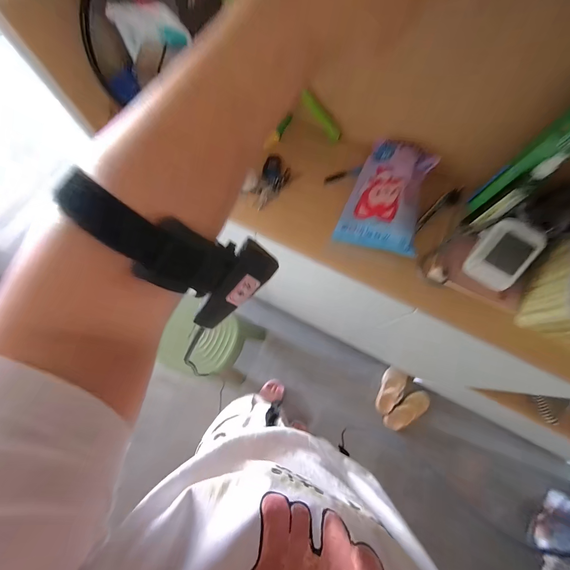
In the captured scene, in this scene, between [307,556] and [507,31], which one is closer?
[307,556]

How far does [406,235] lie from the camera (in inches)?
21.39

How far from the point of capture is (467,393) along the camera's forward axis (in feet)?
3.46

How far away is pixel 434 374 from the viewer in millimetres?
1184

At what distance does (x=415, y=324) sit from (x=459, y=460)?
22.34 inches

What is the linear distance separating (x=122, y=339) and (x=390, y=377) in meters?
1.33

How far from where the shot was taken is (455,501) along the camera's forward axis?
1.02m

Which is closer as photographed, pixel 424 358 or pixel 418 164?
pixel 418 164

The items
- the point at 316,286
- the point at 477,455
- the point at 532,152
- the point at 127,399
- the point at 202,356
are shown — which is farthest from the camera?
the point at 316,286

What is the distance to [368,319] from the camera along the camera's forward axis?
1.44m

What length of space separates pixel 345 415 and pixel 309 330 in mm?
497

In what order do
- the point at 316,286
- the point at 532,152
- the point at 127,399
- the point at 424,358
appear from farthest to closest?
the point at 316,286, the point at 424,358, the point at 532,152, the point at 127,399

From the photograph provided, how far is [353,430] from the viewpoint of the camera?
53.64 inches

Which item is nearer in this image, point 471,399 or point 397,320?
point 471,399

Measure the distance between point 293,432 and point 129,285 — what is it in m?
0.37

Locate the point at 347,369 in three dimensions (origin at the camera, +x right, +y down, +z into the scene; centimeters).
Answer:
(35.4, 48.1, 148.2)

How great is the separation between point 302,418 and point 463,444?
771 millimetres

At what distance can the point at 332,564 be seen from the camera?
179mm

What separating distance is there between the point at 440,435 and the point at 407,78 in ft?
4.30

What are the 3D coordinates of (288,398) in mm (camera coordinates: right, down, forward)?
(18, 670, 1539)

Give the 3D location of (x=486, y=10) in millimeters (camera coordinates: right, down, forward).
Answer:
(359, -490, 466)

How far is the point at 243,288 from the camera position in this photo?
18.2cm

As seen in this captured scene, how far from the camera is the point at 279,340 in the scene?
1606 millimetres
